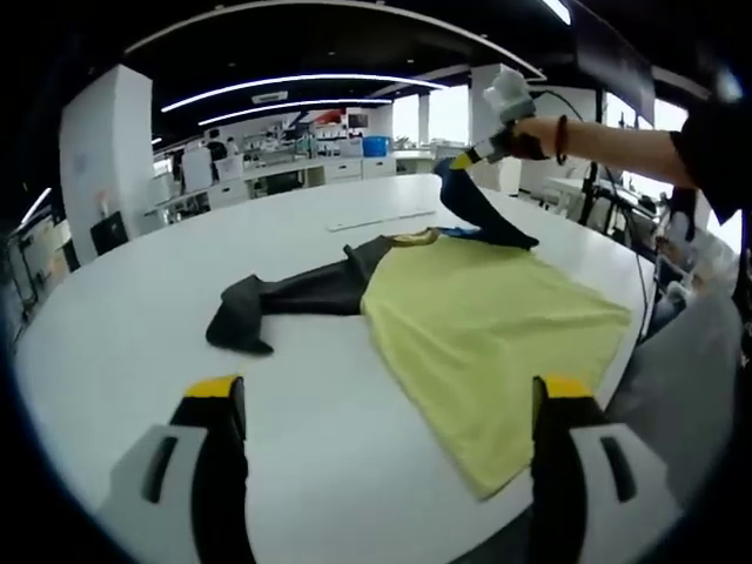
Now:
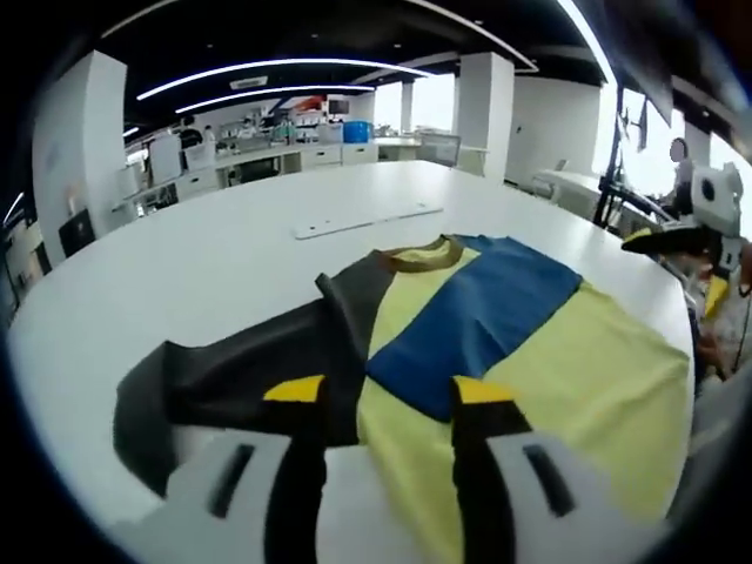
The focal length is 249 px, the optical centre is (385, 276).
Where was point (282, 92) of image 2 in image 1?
[302, 105]
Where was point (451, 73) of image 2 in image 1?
[464, 85]
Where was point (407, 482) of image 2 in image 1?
[383, 328]
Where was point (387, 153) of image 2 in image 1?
[405, 166]
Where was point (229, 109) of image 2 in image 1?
[251, 122]
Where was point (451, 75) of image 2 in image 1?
[465, 87]
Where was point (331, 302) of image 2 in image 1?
[353, 260]
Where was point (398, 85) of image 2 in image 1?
[415, 97]
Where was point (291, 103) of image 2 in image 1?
[312, 117]
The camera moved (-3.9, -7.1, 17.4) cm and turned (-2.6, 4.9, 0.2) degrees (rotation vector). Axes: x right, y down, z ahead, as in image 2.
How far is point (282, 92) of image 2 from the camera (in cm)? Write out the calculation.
Match in image 1: (302, 105)
Lens distortion: too large to triangulate
Depth by eye ≈ 469.4 cm
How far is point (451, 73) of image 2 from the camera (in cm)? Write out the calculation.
Match in image 1: (464, 85)
Lens distortion: too large to triangulate
Depth by eye ≈ 425.3 cm
